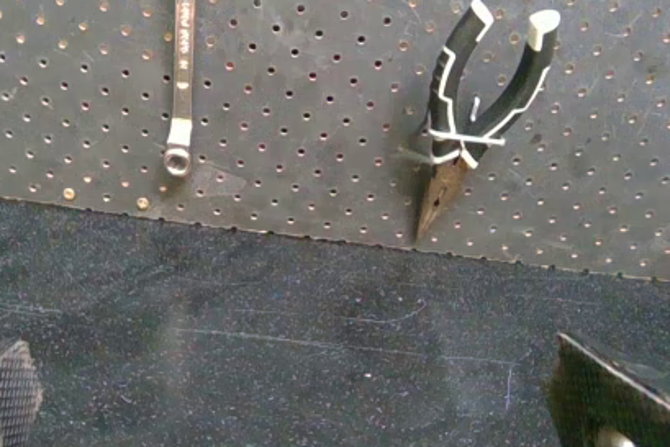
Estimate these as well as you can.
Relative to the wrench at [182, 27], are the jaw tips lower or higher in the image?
lower
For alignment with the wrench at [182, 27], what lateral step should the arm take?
left 2.6 in
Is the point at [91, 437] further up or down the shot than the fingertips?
down
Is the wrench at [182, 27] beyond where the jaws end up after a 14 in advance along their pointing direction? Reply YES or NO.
NO
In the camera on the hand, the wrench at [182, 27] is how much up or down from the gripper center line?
up 0.5 in
